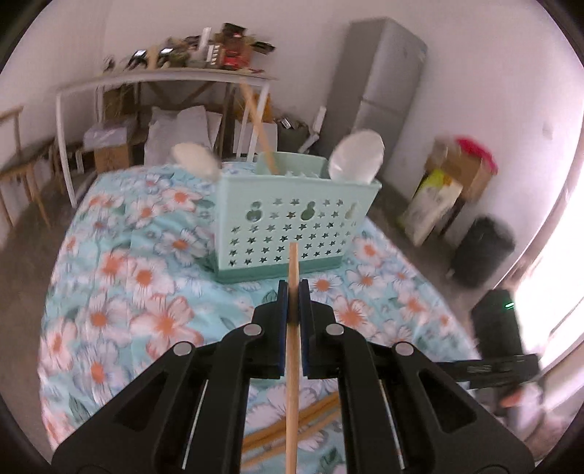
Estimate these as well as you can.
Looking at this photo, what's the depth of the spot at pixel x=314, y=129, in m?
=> 2.133
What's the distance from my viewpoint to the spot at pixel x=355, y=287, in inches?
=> 11.6
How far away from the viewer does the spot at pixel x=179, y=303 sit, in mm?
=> 200
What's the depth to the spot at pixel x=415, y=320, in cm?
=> 27.0
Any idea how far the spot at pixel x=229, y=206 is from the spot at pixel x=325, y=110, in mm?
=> 2226
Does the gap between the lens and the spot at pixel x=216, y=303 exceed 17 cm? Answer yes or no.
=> Yes
